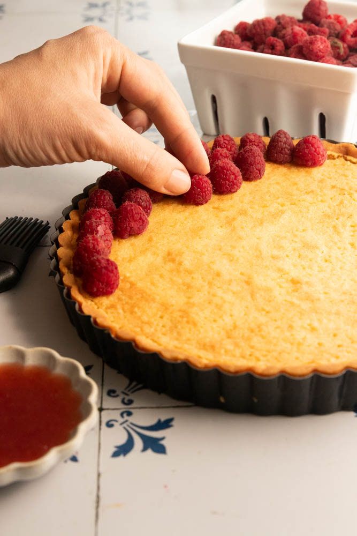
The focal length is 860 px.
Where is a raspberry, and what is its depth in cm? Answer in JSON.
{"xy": [100, 277], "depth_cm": 44.9}
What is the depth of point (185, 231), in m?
0.500
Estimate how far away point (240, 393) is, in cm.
41.6
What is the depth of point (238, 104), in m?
0.615
